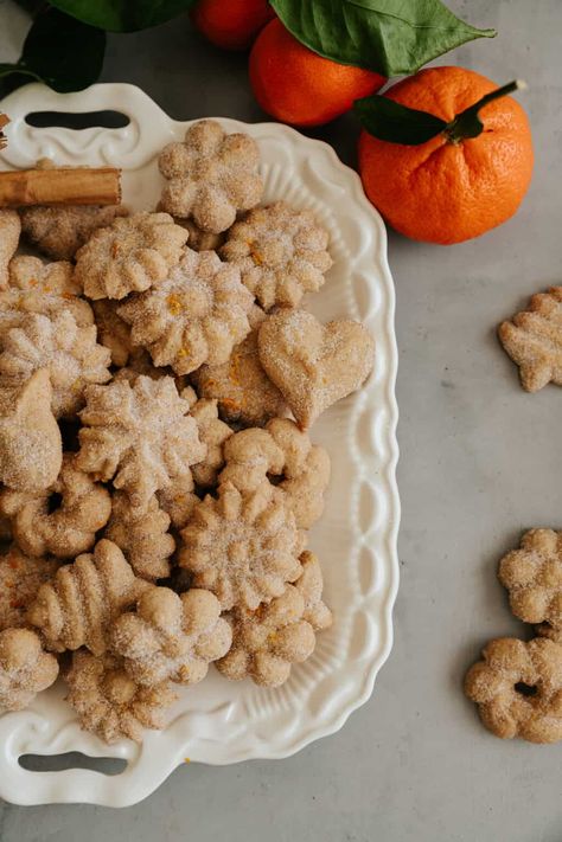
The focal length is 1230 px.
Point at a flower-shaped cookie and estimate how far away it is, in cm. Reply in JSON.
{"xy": [191, 314], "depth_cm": 44.1}
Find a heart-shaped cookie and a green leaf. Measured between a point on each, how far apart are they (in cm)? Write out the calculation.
Heart-shaped cookie: at (314, 360), depth ≈ 44.7 cm
Green leaf: at (397, 121), depth ≈ 45.0 cm
Difference in the image plane ≈ 9.3 cm
Depth difference = 45.0 − 44.7 = 0.3 cm
Distance = √(difference in the image plane² + depth difference²) = √(9.3² + 0.3²) = 9.3 cm
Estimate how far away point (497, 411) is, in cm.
51.2
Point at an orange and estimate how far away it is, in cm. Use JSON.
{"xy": [447, 167], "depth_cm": 45.1}
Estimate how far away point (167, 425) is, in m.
0.44
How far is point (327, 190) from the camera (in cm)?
47.2
